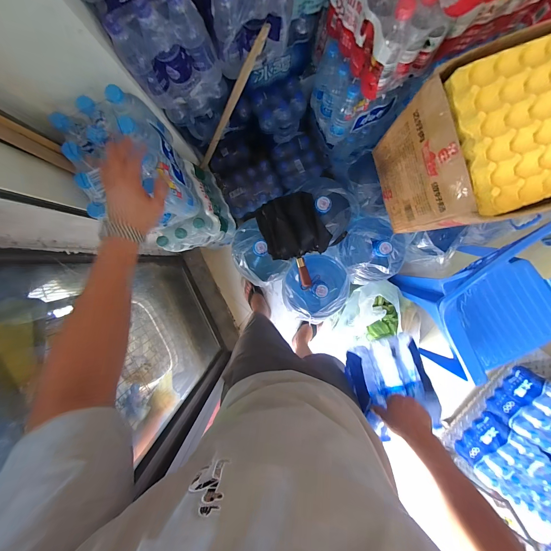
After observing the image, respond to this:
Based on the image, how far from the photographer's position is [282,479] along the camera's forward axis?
22.8 cm

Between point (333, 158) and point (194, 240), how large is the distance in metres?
0.662

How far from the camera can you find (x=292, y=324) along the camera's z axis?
140.1 centimetres

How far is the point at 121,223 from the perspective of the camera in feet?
1.394

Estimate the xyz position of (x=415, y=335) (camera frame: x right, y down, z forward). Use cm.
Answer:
(57.7, 24.9, 110.1)

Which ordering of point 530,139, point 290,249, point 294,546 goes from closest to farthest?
point 294,546 < point 530,139 < point 290,249

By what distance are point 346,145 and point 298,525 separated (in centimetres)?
105.0

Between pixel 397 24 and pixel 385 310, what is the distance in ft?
3.127

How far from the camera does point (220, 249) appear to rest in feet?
4.457

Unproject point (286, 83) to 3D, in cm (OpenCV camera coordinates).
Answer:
(3.9, -66.2, 92.3)

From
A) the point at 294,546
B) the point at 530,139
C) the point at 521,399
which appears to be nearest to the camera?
the point at 294,546

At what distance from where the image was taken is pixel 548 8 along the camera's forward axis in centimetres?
62.4

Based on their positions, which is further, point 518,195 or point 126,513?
point 518,195

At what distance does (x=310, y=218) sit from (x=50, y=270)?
2.684 ft

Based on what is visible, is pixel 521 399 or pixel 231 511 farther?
pixel 521 399

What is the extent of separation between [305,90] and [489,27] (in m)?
0.531

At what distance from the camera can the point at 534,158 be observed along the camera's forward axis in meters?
0.536

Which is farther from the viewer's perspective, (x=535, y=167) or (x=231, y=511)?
(x=535, y=167)

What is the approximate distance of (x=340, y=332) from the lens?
1.254m

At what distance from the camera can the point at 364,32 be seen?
0.579 meters

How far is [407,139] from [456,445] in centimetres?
136.7

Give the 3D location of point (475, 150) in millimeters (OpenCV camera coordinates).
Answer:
(410, -257, 547)

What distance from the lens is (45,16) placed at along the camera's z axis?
0.455 meters
